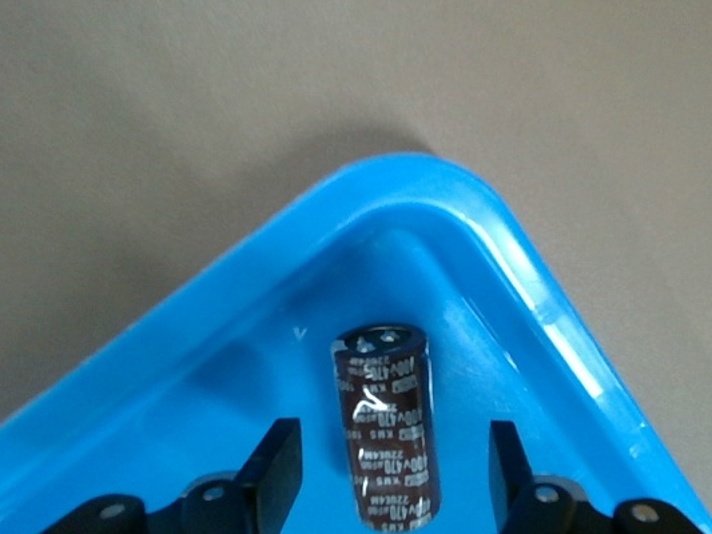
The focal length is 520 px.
Prompt: How wide is the dark brown cylindrical electrolytic capacitor, so I know how far to open the claw in cm?
Response: About 2.6 cm.

Prompt: What is the real-world size of the dark brown cylindrical electrolytic capacitor at its longest in cm?
Response: About 6.6 cm.

Prompt: Please tell me the depth of the dark brown cylindrical electrolytic capacitor as seen from the camera. Give it in cm.
Response: About 15.5 cm.

